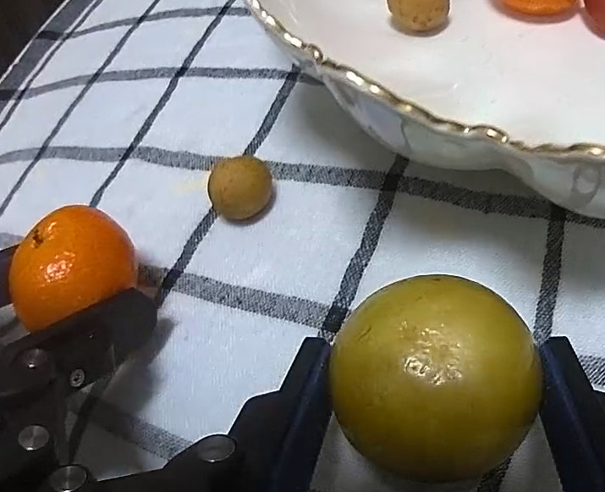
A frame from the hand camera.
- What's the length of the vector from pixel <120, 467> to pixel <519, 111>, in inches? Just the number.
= 7.3
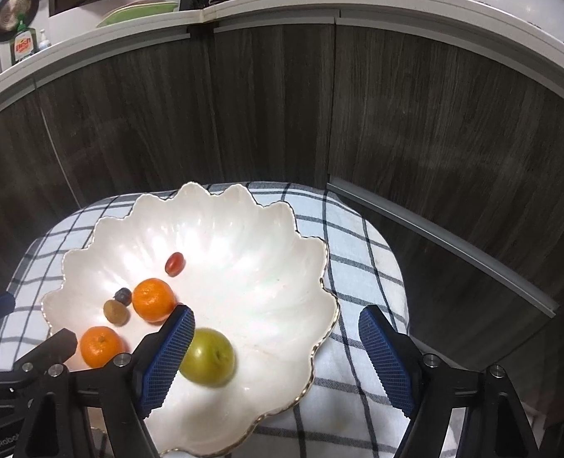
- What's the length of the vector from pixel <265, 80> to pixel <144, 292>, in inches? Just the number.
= 19.1
